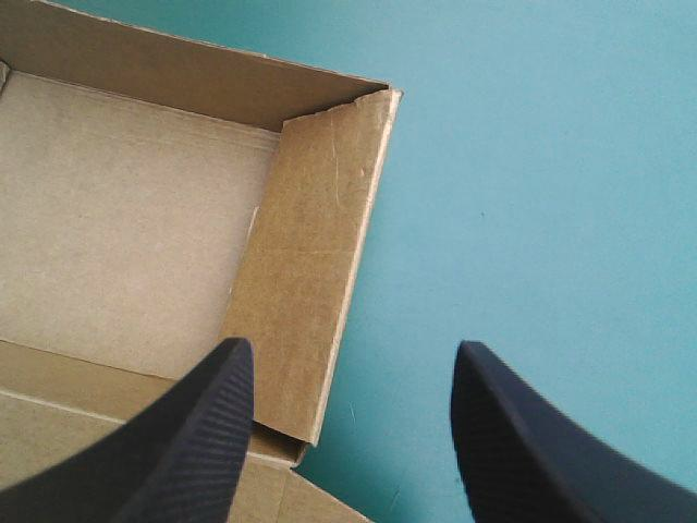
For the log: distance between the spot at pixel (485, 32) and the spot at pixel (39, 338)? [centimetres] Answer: 36.7
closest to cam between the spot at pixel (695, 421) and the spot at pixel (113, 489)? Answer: spot at pixel (113, 489)
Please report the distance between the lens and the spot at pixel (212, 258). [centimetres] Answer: 35.3
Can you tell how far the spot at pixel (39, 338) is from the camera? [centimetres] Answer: 33.9
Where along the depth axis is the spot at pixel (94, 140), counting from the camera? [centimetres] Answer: 36.7
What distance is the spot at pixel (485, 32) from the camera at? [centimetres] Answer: 39.8
